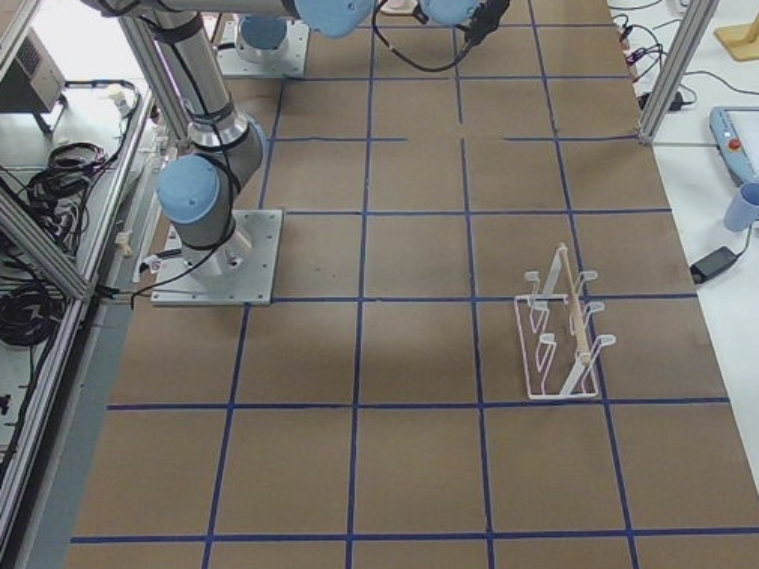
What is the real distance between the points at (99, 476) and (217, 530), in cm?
24.5
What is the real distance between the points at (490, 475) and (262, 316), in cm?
56.4
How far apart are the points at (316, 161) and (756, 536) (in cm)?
120.8
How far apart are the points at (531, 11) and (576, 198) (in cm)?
76.2
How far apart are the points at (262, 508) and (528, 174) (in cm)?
95.8
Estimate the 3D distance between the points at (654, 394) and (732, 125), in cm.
89.5
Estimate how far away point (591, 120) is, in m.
1.45
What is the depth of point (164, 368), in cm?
110.1
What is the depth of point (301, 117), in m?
1.46
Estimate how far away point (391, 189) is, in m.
1.34
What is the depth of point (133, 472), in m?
1.00
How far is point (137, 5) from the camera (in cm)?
69.5
